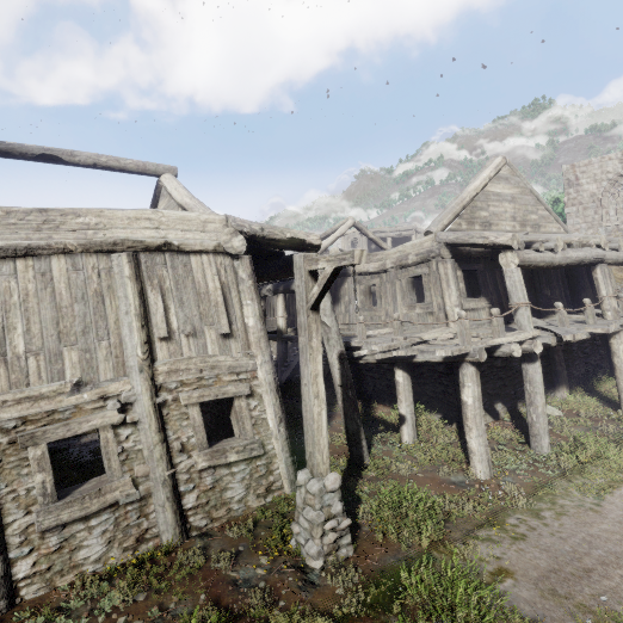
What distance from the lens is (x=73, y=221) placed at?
20.5 ft

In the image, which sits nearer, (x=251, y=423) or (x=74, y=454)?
(x=251, y=423)

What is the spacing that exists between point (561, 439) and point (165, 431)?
1018cm

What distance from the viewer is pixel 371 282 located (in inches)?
588

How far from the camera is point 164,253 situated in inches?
281

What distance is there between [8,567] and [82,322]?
141 inches

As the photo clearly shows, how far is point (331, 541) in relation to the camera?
616 cm

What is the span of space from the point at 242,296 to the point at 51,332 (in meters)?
3.46

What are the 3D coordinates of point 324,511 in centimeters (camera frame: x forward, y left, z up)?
(617, -17, -307)

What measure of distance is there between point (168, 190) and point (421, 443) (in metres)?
9.76

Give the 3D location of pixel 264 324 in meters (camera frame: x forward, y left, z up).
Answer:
(8.15, 1.03, -0.25)

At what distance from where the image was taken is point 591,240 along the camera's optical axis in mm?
12734

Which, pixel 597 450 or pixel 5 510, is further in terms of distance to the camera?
pixel 597 450

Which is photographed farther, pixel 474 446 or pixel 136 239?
pixel 474 446

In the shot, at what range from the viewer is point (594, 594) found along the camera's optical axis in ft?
17.4

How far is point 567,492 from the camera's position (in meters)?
7.87

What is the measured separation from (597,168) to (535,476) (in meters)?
25.2

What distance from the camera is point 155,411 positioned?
672cm

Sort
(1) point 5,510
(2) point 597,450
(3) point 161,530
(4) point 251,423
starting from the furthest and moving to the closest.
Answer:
(2) point 597,450, (4) point 251,423, (3) point 161,530, (1) point 5,510

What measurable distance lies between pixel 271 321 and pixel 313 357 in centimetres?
1660

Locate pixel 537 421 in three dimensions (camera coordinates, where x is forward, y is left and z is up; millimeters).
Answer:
(9955, -5496, -2661)

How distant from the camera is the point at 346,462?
9.45 meters

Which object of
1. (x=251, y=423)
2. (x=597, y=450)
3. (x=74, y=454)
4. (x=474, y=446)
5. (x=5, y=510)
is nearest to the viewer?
(x=5, y=510)
